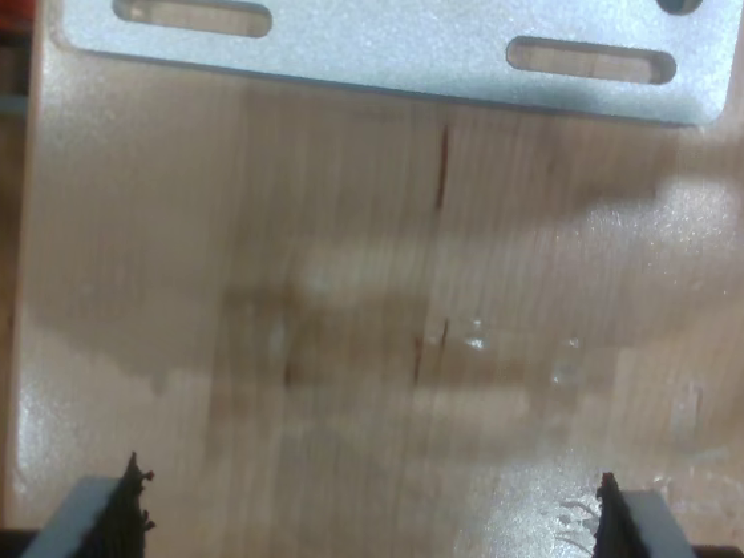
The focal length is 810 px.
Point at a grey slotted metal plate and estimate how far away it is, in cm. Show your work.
Position in the image: (403, 36)
Edge pixels: (88, 51), (734, 51)
Apparent size = 734 - 88 = 646 px
Physical size: about 12.8 cm
Depth = focal length * physical size / apparent size = 810 * 12.8 / 646 = 16.0 cm
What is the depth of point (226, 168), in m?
0.170
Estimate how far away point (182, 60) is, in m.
0.166
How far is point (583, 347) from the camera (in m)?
0.170
